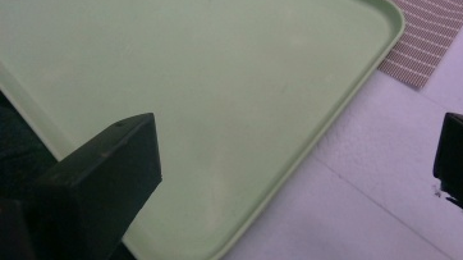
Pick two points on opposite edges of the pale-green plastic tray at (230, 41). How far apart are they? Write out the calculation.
Physical span ~ 24.2 cm
Edge pixels: (17, 106), (343, 106)
Apparent span = 343 - 17 = 326 px
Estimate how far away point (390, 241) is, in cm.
16.0
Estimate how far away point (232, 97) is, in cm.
21.1
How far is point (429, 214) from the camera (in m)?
0.17
